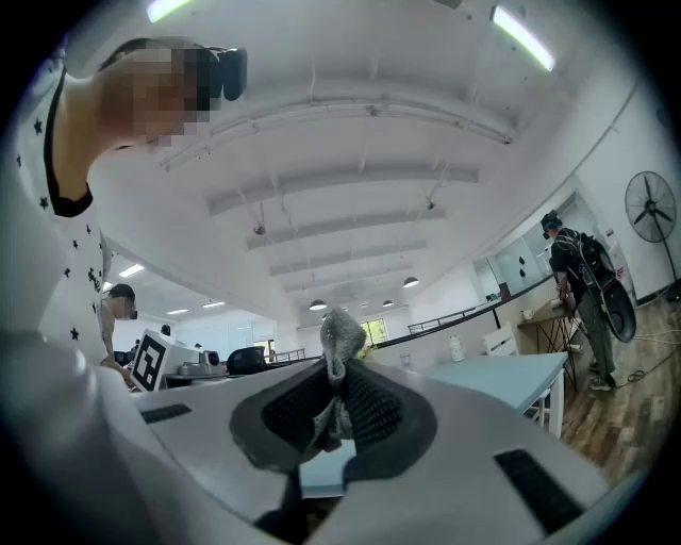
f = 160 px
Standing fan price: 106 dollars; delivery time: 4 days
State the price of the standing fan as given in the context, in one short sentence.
The standing fan costs 106 dollars.
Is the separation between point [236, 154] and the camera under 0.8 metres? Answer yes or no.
no
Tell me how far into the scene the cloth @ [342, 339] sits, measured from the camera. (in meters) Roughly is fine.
0.1 metres
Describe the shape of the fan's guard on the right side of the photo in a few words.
Round, like a circle
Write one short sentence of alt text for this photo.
A fisheye view from a gripper holding a grey cloth in a bright white room with people working at tables.
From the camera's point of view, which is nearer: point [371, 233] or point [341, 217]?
point [341, 217]
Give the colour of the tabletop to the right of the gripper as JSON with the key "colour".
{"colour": "light blue"}
